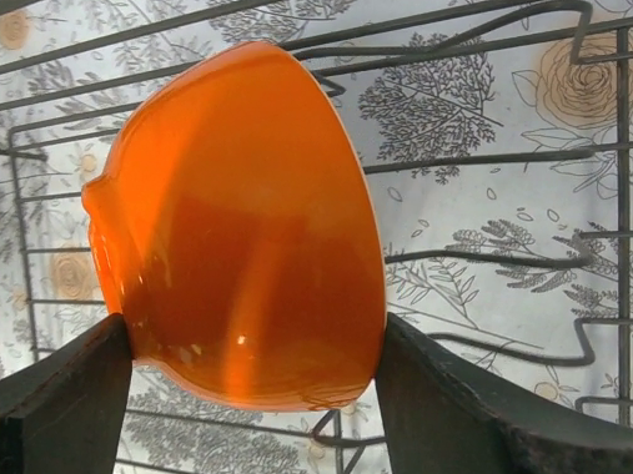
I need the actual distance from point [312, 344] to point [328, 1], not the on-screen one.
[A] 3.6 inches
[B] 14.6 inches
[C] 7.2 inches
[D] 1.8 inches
C
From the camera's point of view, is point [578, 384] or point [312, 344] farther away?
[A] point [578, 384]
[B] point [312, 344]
A
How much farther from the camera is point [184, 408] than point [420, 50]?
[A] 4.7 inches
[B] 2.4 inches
B
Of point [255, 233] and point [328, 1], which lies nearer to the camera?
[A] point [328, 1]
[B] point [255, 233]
B
